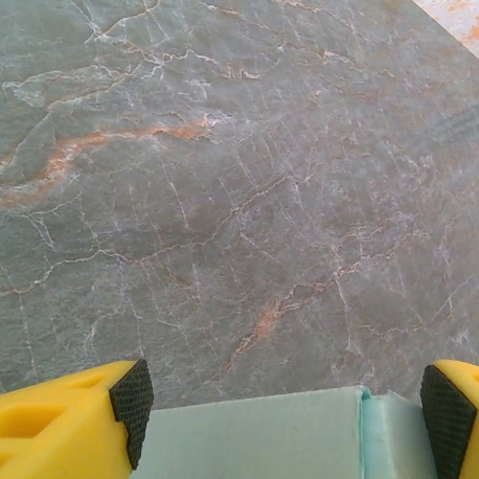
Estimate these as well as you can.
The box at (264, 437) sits 1.3 centimetres from the gripper's fingertips.
